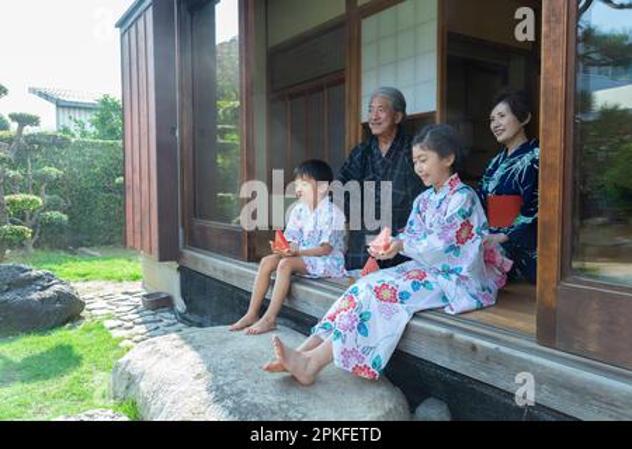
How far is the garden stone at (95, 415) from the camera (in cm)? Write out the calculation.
Edge pixels: (52, 418), (129, 418)
Real size ≈ 37.5 cm
Size in the image = 129 - 52 = 77 px
Focal length ≈ 510 px
Distance = focal length · real size / size in the image = 510 · 37.5 / 77 = 248.4 cm
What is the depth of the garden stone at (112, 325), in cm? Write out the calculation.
Edge pixels: (103, 325), (122, 323)
Real size ≈ 18.2 cm
Size in the image = √((122 - 103)² + (325 - 323)²) = 19 px
Distance = focal length · real size / size in the image = 510 · 18.2 / 19 = 488.5 cm
